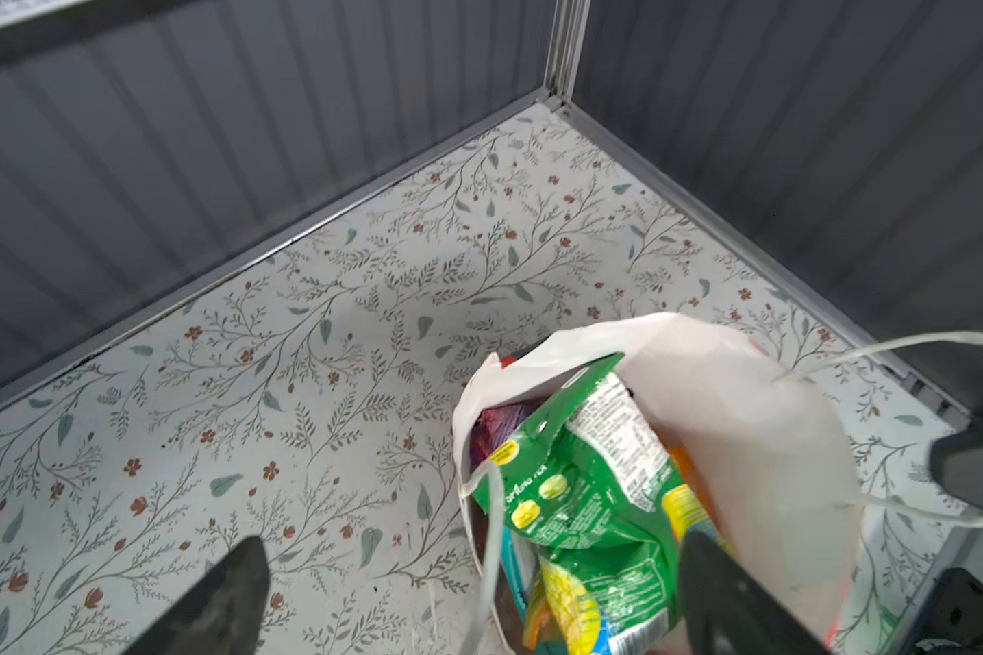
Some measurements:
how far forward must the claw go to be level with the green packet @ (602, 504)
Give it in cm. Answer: About 11.8 centimeters, forward only.
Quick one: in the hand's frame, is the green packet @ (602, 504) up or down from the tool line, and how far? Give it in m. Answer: Move 0.125 meters down.
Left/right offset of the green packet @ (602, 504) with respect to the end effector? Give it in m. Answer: Should be 0.073 meters to the right.
